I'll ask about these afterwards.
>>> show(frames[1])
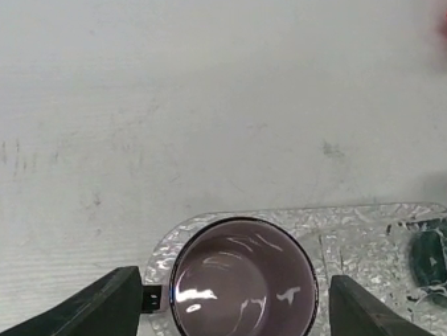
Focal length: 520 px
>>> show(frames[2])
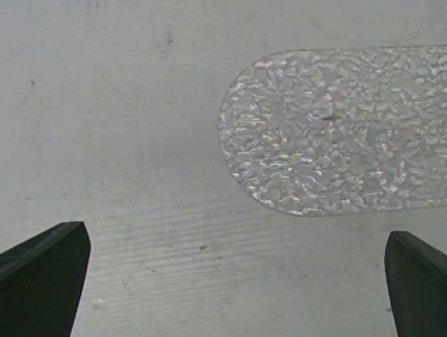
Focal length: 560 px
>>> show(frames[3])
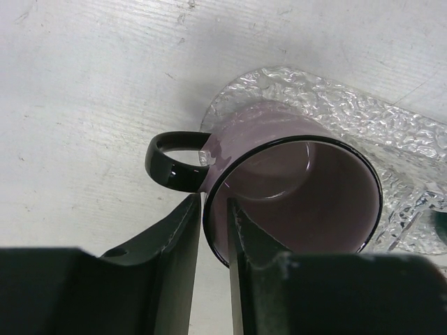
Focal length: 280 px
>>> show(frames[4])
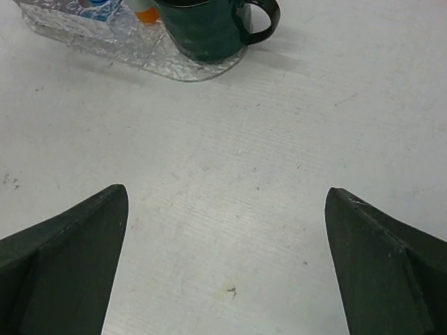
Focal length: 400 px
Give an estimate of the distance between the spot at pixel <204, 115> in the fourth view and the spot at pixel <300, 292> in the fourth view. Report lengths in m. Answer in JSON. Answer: {"answer_m": 0.178}
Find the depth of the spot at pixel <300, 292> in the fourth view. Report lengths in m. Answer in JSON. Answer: {"answer_m": 0.307}
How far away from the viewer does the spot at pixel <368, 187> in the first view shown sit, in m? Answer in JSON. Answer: {"answer_m": 0.433}
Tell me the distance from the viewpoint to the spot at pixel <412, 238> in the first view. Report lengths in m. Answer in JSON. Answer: {"answer_m": 0.417}
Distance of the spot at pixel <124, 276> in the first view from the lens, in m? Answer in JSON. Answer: {"answer_m": 0.136}
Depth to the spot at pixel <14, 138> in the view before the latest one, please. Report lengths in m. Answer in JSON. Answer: {"answer_m": 0.204}
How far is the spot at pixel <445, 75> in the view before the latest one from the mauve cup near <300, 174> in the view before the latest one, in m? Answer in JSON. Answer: {"answer_m": 0.124}
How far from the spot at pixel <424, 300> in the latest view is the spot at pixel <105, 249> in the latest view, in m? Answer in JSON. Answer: {"answer_m": 0.090}
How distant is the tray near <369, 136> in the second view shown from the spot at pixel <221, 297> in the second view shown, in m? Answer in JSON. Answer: {"answer_m": 0.146}
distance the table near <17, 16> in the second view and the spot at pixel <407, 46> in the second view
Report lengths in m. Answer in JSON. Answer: {"answer_m": 0.275}
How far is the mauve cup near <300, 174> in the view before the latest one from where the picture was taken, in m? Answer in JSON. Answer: {"answer_m": 0.211}
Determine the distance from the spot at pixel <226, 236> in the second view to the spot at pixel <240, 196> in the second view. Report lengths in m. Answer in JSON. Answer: {"answer_m": 0.027}
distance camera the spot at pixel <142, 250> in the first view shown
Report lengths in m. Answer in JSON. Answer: {"answer_m": 0.378}
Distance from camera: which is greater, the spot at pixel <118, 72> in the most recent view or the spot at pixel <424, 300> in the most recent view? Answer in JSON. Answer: {"answer": "spot at pixel <118, 72> in the most recent view"}
